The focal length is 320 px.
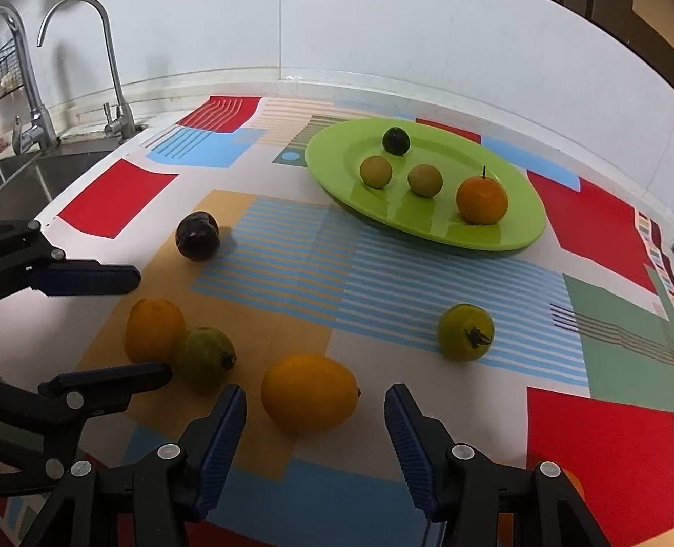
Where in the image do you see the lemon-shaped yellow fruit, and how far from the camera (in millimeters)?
[309,392], 108 millimeters

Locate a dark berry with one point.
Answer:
[396,141]

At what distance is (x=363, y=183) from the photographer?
9.59 inches

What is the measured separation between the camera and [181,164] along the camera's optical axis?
272mm

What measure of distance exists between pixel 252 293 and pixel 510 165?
0.955ft

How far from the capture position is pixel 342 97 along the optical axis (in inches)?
14.38

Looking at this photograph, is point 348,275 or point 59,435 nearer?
point 59,435

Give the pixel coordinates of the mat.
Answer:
(607,445)

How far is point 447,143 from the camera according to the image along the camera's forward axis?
314mm

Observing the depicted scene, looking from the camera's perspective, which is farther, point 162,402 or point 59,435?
point 162,402

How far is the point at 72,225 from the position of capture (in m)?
0.195

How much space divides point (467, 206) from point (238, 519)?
23.2cm

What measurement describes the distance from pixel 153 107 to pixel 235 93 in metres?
0.162

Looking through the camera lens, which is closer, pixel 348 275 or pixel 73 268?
pixel 73 268

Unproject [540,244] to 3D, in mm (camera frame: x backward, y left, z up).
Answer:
(-231, -176, 30)

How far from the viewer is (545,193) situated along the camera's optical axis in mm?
300

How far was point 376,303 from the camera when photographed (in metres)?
0.171

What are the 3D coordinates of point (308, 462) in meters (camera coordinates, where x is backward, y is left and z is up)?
(-0.111, 0.011, -0.076)

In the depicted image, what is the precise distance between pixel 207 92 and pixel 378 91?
24.7 centimetres

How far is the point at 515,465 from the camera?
4.41 inches

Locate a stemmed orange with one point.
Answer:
(482, 199)
